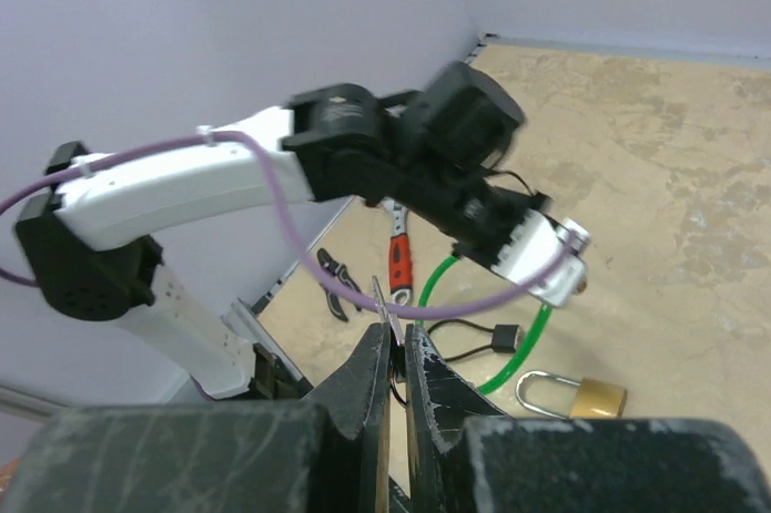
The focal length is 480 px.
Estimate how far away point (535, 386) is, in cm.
55.2
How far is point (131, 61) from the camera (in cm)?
66.7
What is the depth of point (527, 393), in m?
0.55
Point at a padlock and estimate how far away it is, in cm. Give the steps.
Pixel: (598, 401)
Opposite edges: (516, 389), (624, 407)
Size in pixels = √((624 - 516)² + (407 - 389)²) = 109 px
Real size ≈ 11.8 cm
Depth = focal length · real size / size in pixels = 480 · 11.8 / 109 = 52.0 cm
